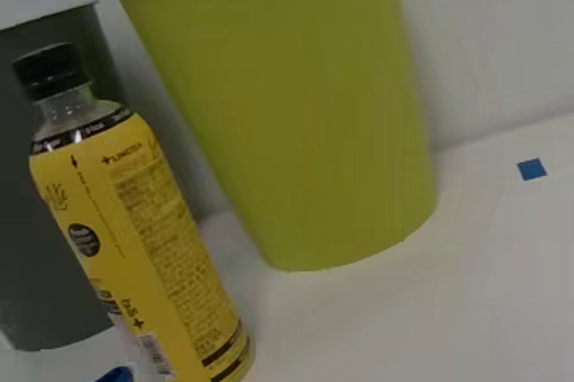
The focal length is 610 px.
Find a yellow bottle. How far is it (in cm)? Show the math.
Position in the image: (106, 180)
Opposite edges: (73, 249), (182, 195)
Apparent span = √((182 − 73)² + (249 − 195)²) = 122 px
True span ≈ 6.1 cm
Depth = focal length × true span ÷ apparent span = 610 × 6.1 ÷ 122 = 30.5 cm
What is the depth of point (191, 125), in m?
0.436
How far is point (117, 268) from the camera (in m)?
0.311
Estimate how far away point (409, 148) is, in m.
0.447
